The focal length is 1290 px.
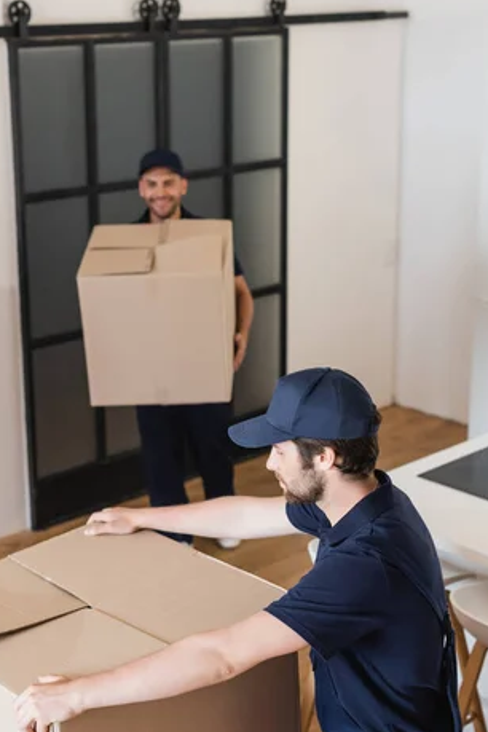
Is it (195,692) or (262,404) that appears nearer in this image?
(195,692)

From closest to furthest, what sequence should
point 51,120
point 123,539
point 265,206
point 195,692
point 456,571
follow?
point 195,692
point 123,539
point 456,571
point 51,120
point 265,206

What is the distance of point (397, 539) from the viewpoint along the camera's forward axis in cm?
207

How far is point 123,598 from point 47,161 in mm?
2662

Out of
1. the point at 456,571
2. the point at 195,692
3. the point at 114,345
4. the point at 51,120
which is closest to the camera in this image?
the point at 195,692

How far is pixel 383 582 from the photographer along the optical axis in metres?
2.00

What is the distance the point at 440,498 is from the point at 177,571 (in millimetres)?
1094

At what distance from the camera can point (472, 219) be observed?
18.5ft

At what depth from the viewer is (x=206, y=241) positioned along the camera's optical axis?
384 centimetres

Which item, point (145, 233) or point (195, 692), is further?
point (145, 233)

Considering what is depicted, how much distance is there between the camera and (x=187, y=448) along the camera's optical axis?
5.26 metres

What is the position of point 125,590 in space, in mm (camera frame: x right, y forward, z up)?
(-203, 2206, -383)

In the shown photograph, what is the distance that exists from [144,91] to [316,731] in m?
2.45

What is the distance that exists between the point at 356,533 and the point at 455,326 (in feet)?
12.7

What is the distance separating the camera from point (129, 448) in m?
5.08

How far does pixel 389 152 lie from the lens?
585cm

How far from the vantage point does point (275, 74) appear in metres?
5.23

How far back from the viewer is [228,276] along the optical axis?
3.90 meters

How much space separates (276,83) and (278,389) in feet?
10.9

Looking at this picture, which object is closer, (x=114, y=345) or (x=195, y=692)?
(x=195, y=692)

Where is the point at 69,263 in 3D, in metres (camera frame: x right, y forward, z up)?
(-0.64, 4.73, 0.37)

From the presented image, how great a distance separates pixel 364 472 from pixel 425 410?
4.01m

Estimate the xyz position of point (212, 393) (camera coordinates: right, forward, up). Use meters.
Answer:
(-0.09, 3.89, -0.08)
